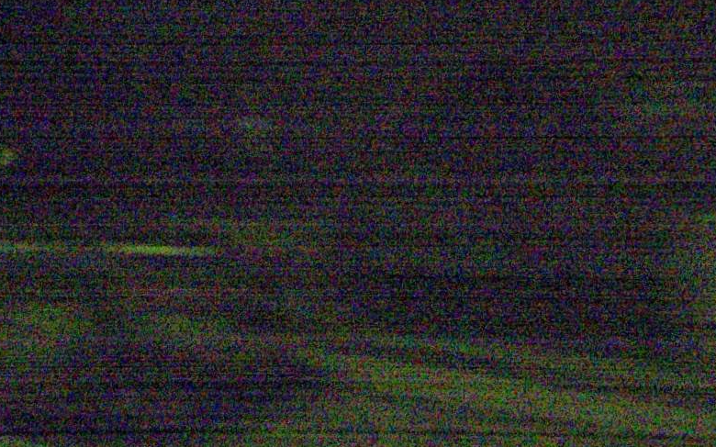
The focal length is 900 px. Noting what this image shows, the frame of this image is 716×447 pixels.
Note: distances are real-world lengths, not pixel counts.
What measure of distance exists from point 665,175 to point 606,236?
4.03ft

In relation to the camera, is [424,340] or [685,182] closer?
[424,340]

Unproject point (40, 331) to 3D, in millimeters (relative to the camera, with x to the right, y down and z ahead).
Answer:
(-1925, 635, 5297)

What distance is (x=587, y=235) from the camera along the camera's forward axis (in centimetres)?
1351

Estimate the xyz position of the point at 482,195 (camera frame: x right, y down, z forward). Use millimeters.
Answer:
(1843, -431, 14084)

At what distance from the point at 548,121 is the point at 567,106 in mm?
343

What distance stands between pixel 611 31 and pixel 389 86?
3341 millimetres

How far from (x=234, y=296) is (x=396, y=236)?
29.1 feet

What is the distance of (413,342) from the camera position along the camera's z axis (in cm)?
910

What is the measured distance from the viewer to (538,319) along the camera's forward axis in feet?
32.5

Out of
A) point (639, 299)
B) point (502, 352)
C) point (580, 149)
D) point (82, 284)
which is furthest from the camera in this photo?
point (580, 149)

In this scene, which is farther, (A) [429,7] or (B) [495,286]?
(A) [429,7]

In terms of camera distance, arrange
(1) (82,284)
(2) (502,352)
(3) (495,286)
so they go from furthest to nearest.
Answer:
(3) (495,286) → (2) (502,352) → (1) (82,284)

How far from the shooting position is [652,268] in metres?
12.8

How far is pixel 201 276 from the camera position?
5.45 metres

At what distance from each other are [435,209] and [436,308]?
370cm

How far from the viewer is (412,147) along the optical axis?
14530mm

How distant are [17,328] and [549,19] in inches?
392

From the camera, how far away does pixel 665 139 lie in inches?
496

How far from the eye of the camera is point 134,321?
17.5 ft

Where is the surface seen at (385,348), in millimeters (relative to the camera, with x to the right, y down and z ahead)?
(246, 1169, 9029)

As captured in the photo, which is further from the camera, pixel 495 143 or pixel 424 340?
pixel 495 143

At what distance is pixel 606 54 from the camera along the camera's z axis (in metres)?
13.2
